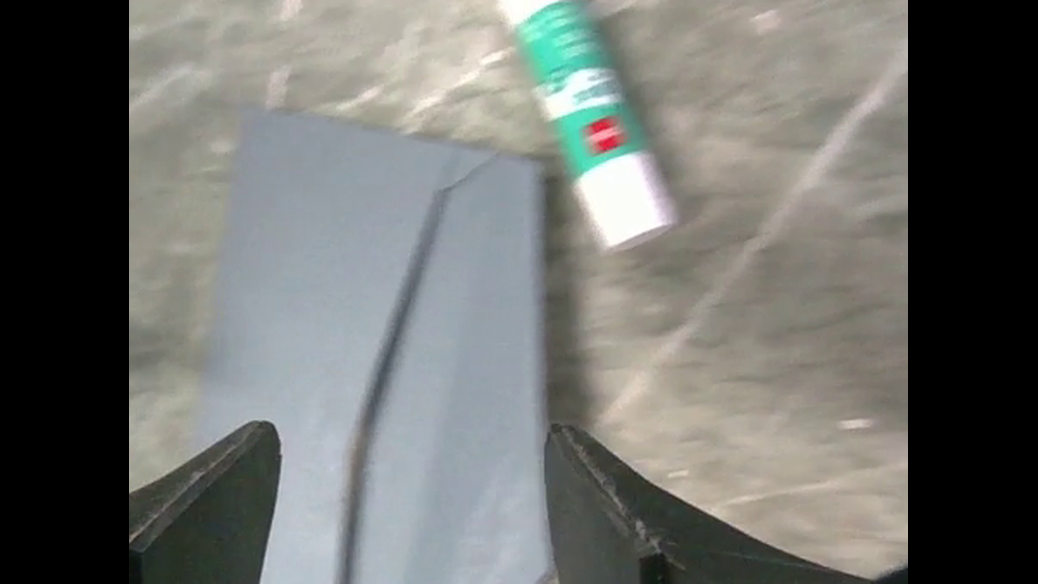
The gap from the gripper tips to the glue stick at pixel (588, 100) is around 4 in.
